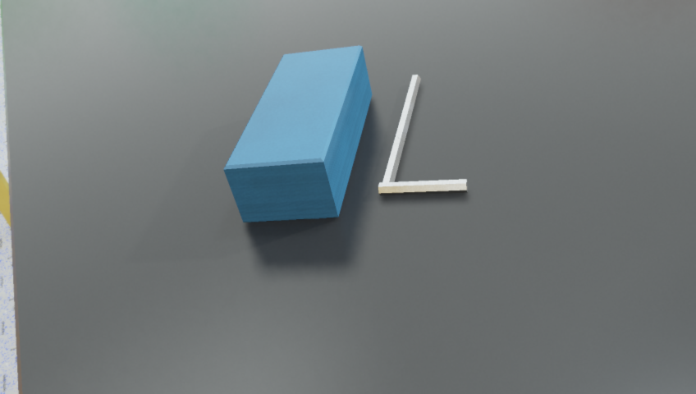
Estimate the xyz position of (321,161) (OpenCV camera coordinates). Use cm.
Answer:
(-0.8, -1.1, 21.5)

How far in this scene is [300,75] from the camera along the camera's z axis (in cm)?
26.7

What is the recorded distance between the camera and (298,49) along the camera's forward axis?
0.347m

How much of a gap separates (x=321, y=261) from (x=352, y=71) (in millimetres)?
83

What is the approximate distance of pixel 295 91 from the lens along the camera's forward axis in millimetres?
256

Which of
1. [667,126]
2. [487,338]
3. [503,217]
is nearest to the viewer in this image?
[487,338]

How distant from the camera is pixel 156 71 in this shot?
0.363m

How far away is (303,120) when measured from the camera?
237 millimetres

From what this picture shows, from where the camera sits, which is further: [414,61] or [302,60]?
[414,61]

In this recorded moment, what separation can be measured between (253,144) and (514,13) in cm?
16.4

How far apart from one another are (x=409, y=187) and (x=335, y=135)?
3.0cm

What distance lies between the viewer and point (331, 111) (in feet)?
0.782

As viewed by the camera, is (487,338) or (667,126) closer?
(487,338)

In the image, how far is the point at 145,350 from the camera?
0.649 ft

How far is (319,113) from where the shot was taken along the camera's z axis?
23.9 cm

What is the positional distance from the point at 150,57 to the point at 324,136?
19.4cm

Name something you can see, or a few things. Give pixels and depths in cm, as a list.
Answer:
- block (302, 138): 22.8 cm

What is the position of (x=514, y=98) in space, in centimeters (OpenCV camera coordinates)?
(6.4, -3.8, 26.8)
